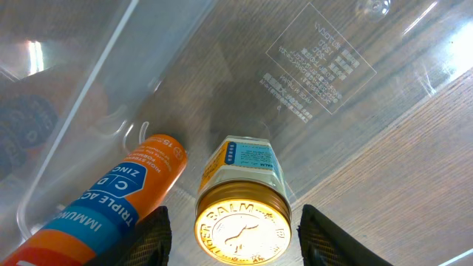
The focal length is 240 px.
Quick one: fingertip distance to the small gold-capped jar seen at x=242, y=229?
0.7 centimeters
